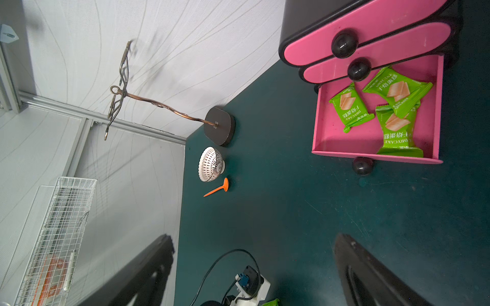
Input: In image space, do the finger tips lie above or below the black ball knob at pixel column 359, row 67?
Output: below
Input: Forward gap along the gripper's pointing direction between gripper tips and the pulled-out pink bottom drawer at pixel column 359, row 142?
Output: about 22cm
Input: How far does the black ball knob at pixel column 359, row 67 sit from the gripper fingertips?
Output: about 27cm
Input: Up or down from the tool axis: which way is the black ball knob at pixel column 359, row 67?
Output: up
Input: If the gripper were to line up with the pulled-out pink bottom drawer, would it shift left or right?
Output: right
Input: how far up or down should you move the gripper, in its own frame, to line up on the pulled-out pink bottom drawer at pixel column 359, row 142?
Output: down 4cm
